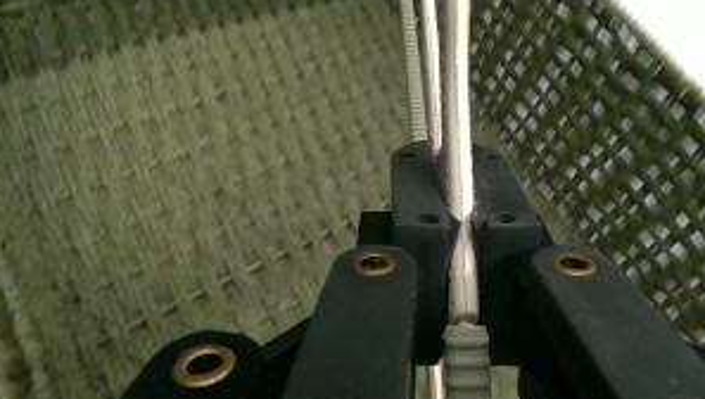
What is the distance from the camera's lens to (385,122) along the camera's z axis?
30.9 cm

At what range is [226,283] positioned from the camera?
0.25m

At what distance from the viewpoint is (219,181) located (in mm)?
270

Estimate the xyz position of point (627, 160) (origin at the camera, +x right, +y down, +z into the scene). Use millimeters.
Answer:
(138, -20, 245)

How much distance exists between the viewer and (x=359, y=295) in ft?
0.23

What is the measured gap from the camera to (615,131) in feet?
0.80

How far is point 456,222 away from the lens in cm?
9.0

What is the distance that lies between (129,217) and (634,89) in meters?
0.24

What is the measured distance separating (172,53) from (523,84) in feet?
0.66

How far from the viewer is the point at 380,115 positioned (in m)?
0.31

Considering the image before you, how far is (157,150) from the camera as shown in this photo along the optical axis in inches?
10.70

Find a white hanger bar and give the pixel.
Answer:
(454, 46)

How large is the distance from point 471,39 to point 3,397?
0.28 metres

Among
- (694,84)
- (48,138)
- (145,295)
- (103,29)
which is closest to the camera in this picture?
(694,84)

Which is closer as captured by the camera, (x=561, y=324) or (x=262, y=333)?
(x=561, y=324)

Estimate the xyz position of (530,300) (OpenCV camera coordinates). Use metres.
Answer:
(0.026, 0.015, 0.074)

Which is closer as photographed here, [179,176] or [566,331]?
[566,331]
